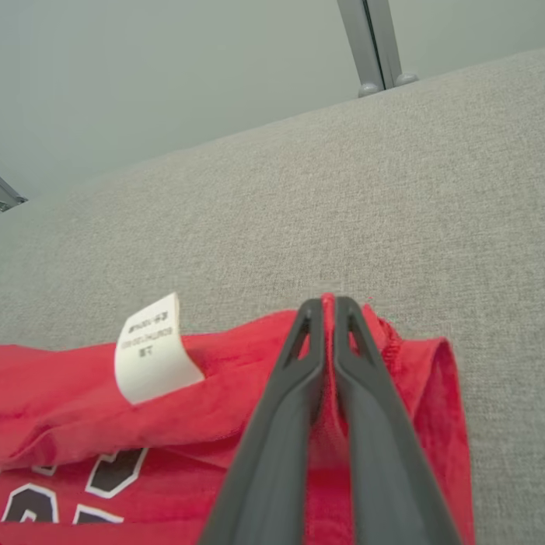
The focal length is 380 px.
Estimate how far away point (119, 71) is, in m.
0.734
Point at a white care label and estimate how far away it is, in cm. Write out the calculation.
Position in the image: (153, 347)
Endpoints: (138, 311), (165, 394)
Span in the image = √((165 − 138)² + (394 − 311)²) = 87 px
Real span ≈ 2.9 cm
Depth = focal length × real span ÷ span in the image = 380 × 2.9 ÷ 87 = 12.7 cm
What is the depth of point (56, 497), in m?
0.183
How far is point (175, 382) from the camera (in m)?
0.125
